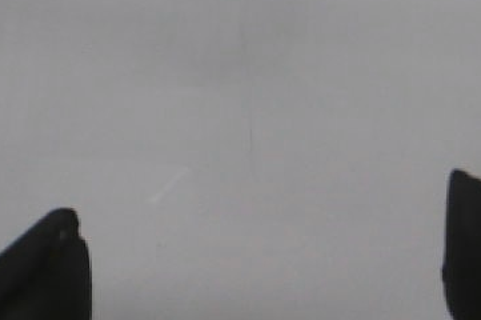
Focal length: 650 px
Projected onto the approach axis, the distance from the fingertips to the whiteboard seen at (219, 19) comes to 218 mm.
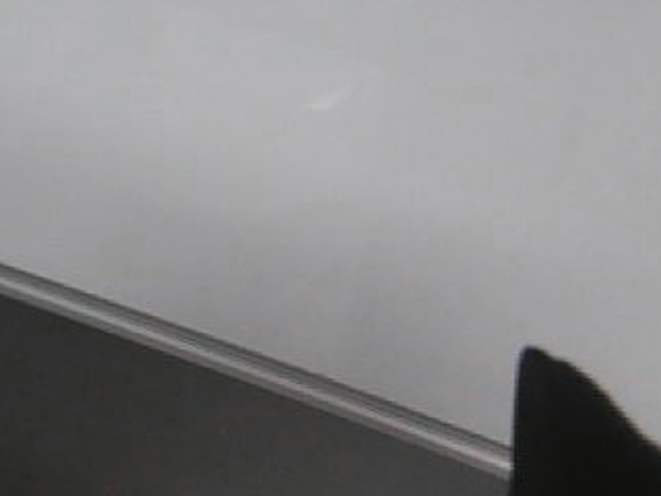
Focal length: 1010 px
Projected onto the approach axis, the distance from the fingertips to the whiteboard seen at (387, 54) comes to 221 mm.
